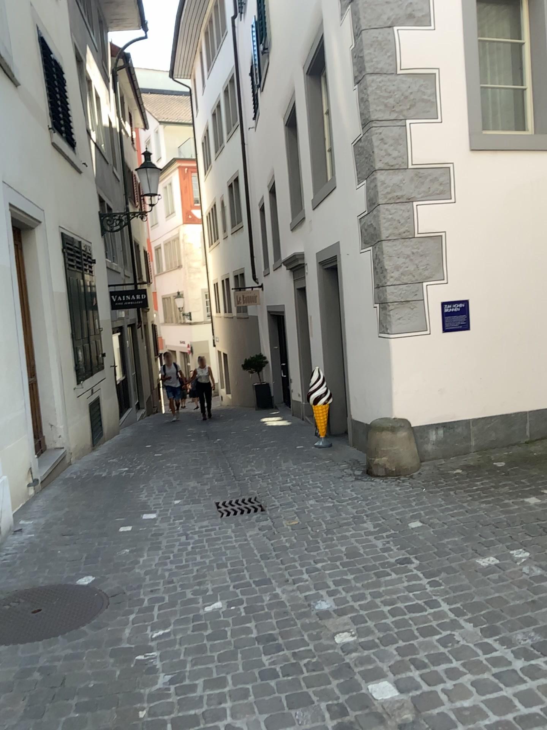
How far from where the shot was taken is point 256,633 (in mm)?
2814

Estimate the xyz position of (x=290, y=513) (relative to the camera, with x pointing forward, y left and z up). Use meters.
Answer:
(4.56, -0.12, -1.13)

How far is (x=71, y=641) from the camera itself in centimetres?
288

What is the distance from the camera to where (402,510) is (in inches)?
171

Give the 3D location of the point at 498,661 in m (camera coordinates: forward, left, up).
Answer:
(2.39, -0.88, -1.17)

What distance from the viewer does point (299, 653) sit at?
8.56ft

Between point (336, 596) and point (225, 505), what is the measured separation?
1.90 m

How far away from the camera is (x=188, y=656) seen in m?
2.68

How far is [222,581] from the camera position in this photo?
11.3ft

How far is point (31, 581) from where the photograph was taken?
362cm

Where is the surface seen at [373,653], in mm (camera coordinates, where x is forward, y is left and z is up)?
(2555, -414, -1218)

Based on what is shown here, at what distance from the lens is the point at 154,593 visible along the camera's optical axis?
3365 mm

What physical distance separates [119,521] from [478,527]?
2605 millimetres

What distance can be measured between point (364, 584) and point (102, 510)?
2.56m

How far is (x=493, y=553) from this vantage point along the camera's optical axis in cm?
340
